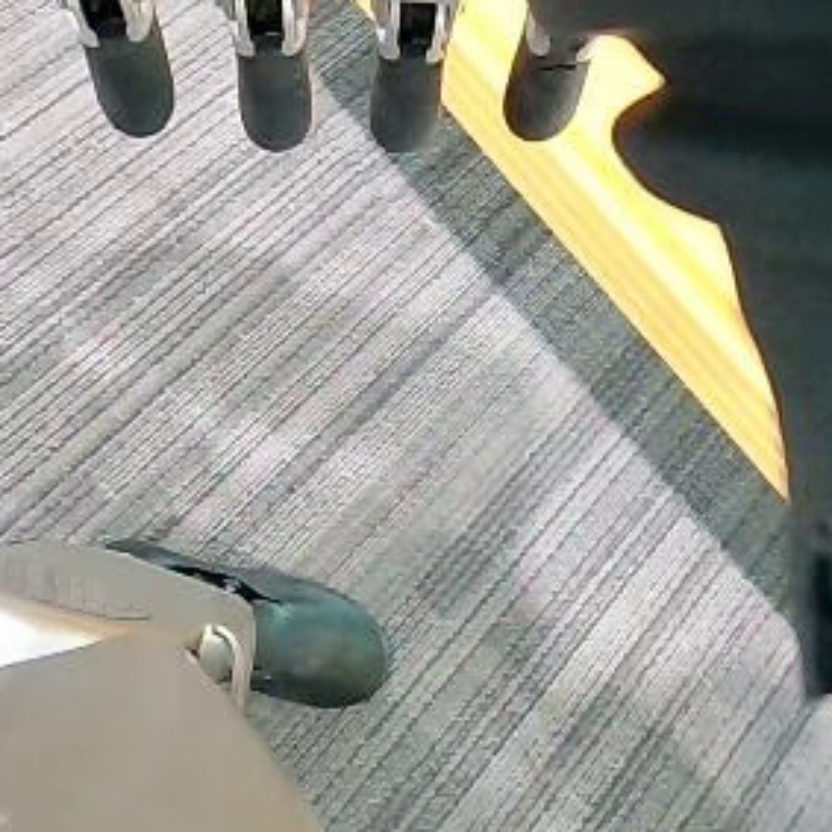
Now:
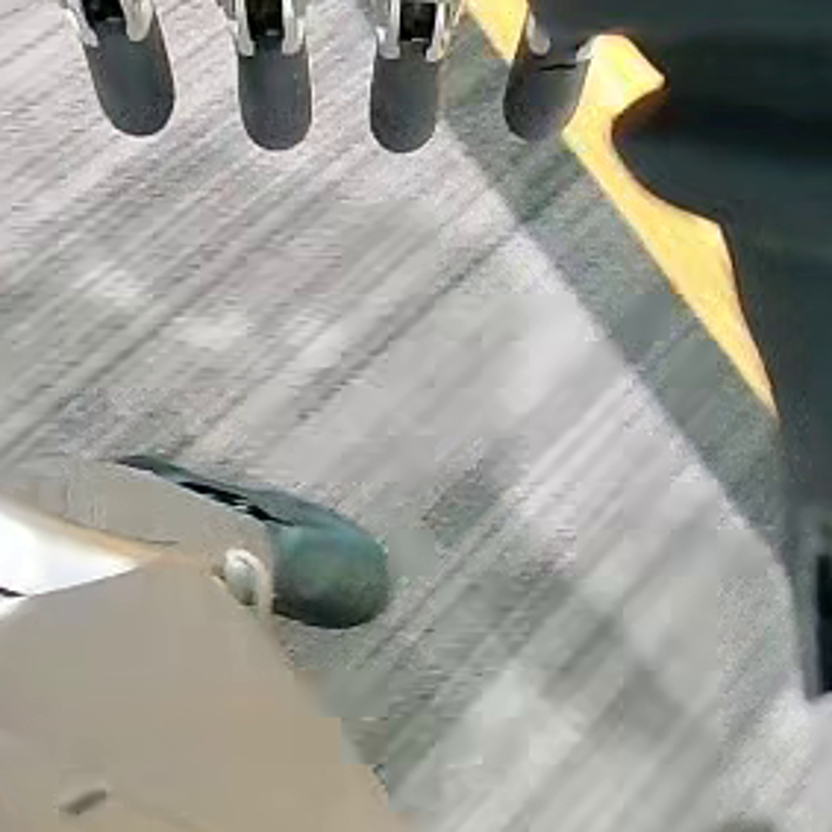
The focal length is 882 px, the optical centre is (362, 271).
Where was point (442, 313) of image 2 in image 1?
[424, 376]
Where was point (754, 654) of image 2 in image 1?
[763, 710]
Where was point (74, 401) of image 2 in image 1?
[59, 487]
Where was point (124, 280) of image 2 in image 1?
[106, 362]
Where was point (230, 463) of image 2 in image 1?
[219, 541]
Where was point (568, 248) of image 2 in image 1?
[544, 306]
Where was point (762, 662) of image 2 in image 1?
[771, 719]
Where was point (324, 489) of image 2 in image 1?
[315, 564]
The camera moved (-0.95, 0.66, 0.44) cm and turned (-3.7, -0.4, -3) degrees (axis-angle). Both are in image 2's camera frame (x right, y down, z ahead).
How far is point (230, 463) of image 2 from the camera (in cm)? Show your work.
Match in image 1: (219, 541)
Lens distortion: small
With the camera's turn undone = (219, 541) rotated by (3.7, 0.4, 3) degrees = (215, 472)
Disparity in x = 215 - 230 = -15 px
Pixels from centre = 215 - 362 = -147 px
Depth = (focal length * move right - pixels from centre * move ahead) / disparity = (882 * (-0.95) - (-147) * 0.44) / (-15) = (-837.9 - (-64.68)) / (-15) = -773.22 / (-15) = 51.5 cm
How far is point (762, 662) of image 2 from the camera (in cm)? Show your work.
Match in image 1: (771, 719)
Lens distortion: small
With the camera's turn undone = (771, 719) rotated by (3.7, 0.4, 3) degrees = (744, 671)
Disparity in x = 744 - 762 = -18 px
Pixels from centre = 744 - 362 = 382 px
Depth = (focal length * move right - pixels from centre * move ahead) / disparity = (882 * (-0.95) - 382 * 0.44) / (-18) = (-837.9 - 168.08) / (-18) = -1005.98 / (-18) = 55.9 cm
